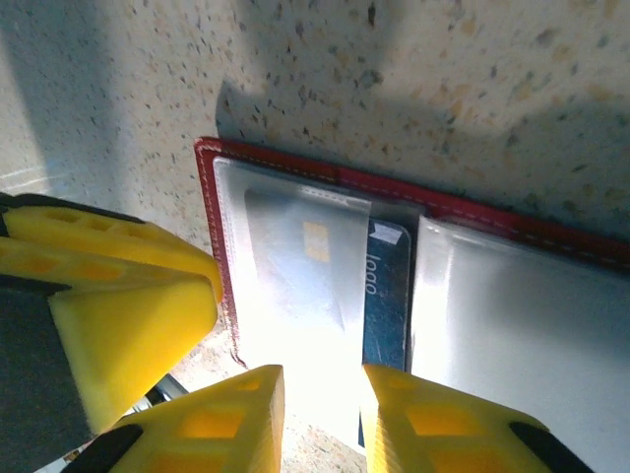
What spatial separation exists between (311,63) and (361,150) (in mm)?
24

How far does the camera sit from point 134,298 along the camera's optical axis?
0.087 metres

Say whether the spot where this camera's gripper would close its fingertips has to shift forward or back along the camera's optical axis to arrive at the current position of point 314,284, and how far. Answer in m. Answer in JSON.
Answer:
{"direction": "forward", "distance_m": 0.023}

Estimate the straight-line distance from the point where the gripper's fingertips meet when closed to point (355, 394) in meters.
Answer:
0.039

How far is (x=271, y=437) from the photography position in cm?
7.2

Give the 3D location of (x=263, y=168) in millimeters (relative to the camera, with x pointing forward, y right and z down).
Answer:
(114, -16, -21)

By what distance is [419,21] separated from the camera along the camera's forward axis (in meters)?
0.072

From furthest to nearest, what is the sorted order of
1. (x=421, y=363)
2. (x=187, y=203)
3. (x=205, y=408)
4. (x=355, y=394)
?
(x=187, y=203), (x=355, y=394), (x=421, y=363), (x=205, y=408)

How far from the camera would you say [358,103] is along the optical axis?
8.8cm

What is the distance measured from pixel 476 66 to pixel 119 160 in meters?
0.177

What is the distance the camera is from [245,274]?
0.138 meters

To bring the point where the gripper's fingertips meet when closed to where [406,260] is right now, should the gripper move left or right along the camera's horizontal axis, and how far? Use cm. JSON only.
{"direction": "right", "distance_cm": 2.0}

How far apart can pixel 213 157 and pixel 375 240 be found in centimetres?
6.7

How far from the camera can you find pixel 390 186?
0.091 metres

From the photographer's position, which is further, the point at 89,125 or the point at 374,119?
the point at 89,125

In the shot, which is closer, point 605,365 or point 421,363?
point 605,365

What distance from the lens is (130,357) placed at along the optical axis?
8.8cm

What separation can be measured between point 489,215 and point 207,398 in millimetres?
66

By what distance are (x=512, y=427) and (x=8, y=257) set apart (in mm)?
106

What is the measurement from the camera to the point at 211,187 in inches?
5.30

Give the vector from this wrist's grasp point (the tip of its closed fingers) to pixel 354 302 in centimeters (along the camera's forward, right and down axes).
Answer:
(1.5, 0.9, -1.7)

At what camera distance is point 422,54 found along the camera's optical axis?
0.074 meters

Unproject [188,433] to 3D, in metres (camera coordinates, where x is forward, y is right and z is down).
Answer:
(0.069, -0.023, 0.035)

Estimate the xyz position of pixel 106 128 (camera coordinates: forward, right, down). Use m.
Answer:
(0.187, -0.102, -0.055)

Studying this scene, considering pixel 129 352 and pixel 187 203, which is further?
pixel 187 203

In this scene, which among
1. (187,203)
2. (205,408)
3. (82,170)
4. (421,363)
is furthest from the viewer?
(82,170)

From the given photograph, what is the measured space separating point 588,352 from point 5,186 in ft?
1.824
